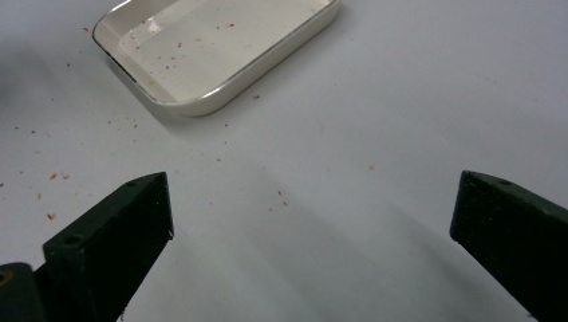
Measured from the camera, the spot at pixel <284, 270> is 11.8 centimetres away.
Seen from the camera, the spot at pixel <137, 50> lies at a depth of 22.1 centimetres.
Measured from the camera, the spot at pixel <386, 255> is 11.4 centimetres away.
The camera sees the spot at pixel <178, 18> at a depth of 23.5 centimetres.
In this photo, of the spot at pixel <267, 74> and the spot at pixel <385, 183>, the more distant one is the spot at pixel <267, 74>.
